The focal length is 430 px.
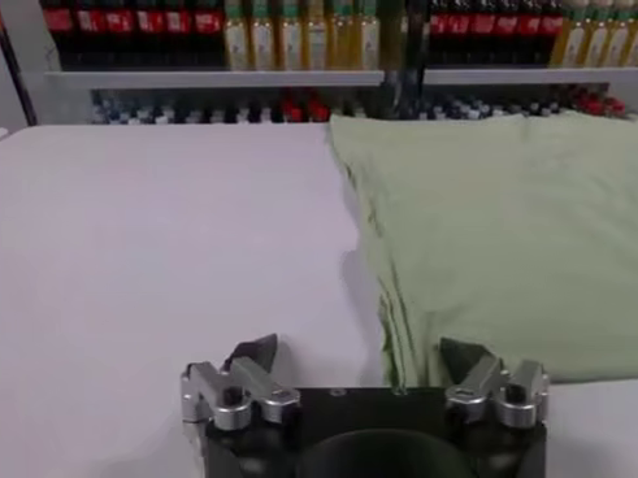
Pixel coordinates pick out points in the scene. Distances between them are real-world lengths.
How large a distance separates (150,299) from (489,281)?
222 millimetres

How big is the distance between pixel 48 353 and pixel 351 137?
0.371m

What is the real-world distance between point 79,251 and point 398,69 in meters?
1.032

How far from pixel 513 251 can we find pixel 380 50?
1052 mm

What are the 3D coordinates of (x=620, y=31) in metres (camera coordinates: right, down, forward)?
(0.921, -0.633, 1.255)

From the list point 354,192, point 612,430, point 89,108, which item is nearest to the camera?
point 612,430

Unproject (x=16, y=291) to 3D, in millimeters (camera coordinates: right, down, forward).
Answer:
(-192, 33, 277)

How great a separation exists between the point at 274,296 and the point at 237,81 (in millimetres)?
1031

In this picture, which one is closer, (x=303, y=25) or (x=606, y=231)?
(x=606, y=231)

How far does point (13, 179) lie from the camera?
1.347ft

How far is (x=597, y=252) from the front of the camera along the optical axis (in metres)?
0.312

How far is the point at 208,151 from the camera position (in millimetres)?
478

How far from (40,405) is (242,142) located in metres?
0.355

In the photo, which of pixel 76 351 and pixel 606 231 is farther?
pixel 606 231

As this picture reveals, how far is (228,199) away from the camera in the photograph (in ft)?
1.267

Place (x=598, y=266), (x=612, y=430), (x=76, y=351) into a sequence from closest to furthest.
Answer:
(x=612, y=430) < (x=76, y=351) < (x=598, y=266)

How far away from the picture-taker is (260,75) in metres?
1.173

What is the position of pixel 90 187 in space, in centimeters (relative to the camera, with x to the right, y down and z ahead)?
(-20.9, -4.7, 39.9)

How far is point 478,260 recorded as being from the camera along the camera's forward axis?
0.993 ft

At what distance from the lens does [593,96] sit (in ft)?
4.821

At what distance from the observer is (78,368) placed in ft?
0.744

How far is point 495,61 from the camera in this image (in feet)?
4.200
